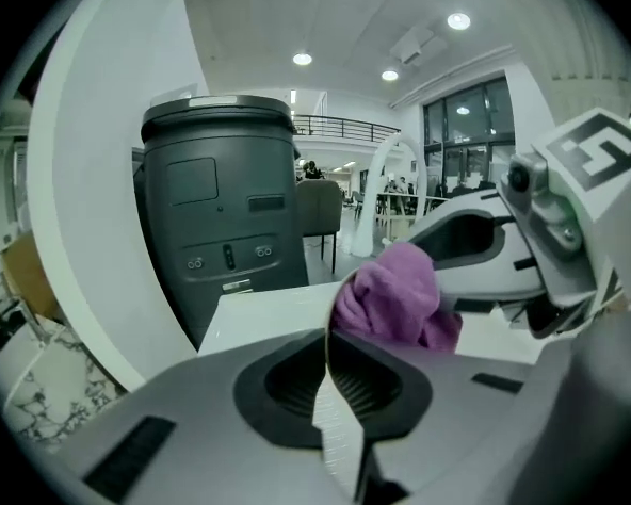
Input: dist the dark cabinet located at 224,193 to point 414,233?
Output: 0.478 m.
Input: Depth of point 466,275 from the viewer?
Output: 0.066 m.
Input: Camera distance of the dark cabinet located at 224,193?
Output: 0.414 m.
Input: Going by depth from the camera, is point 414,233 the nearer one relative to point 389,229?
Output: Yes.
Input: Point 334,202 — depth?
Output: 1.087 m.
Input: Which one is less deep in the scene, point 328,163 or point 280,168?
Output: Point 280,168.
